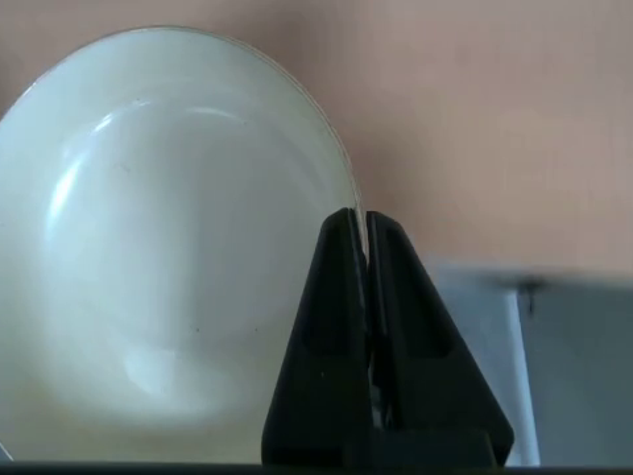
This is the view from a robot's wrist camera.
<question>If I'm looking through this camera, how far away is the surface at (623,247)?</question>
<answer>212 mm</answer>
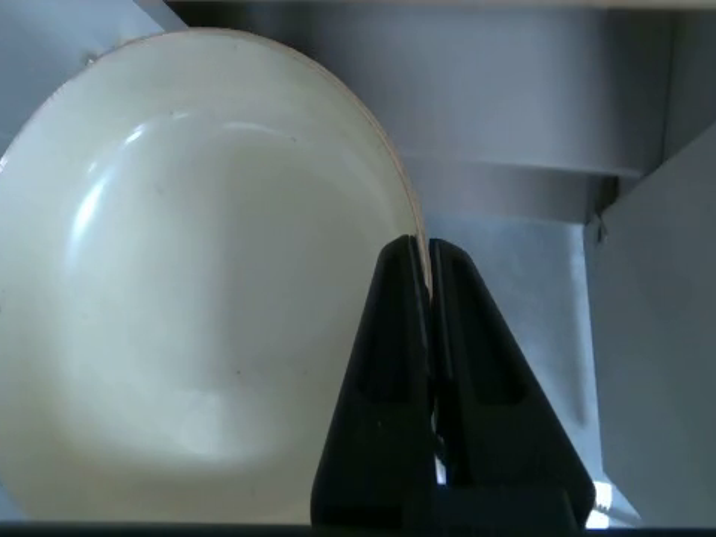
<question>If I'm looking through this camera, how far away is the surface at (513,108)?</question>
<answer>531 mm</answer>
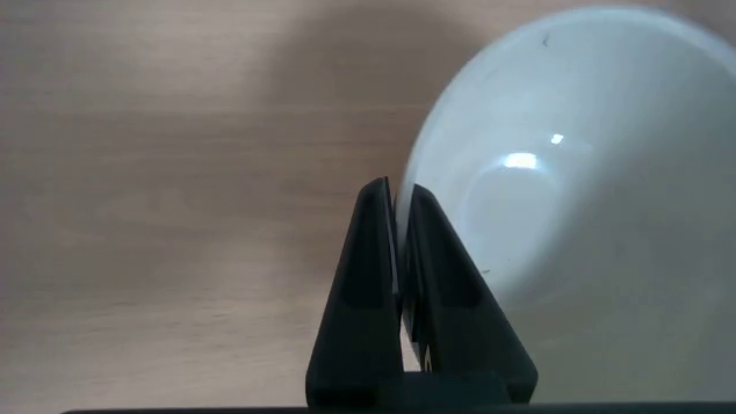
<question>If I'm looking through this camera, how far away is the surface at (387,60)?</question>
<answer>191 mm</answer>
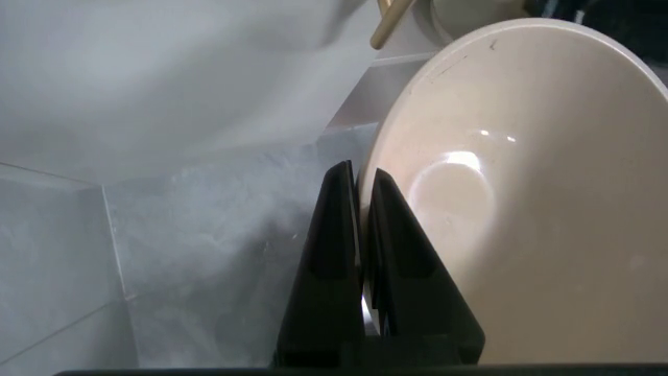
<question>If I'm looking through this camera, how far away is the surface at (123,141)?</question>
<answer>412 mm</answer>
